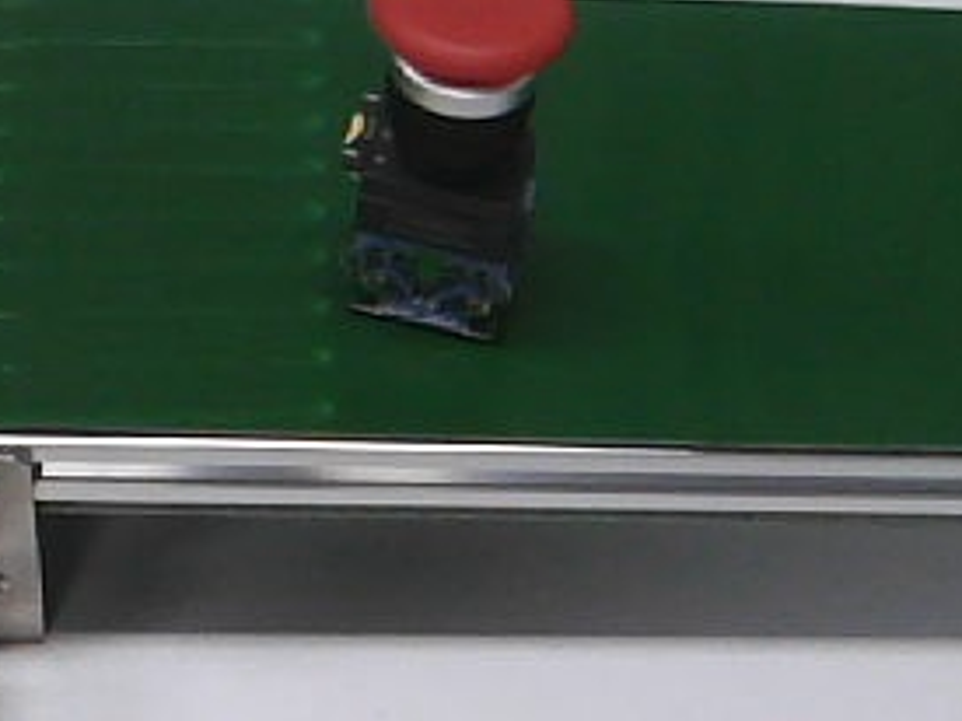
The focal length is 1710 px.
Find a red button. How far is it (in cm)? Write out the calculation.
Position in the image: (474, 15)
Edges: (369, 14), (571, 14)
Apparent span = 571 − 369 = 202 px
True span ≈ 3.9 cm
Depth = focal length × true span ÷ apparent span = 1710 × 3.9 ÷ 202 = 33.0 cm
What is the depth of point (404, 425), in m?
0.350
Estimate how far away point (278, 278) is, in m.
0.372
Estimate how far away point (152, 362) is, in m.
0.354
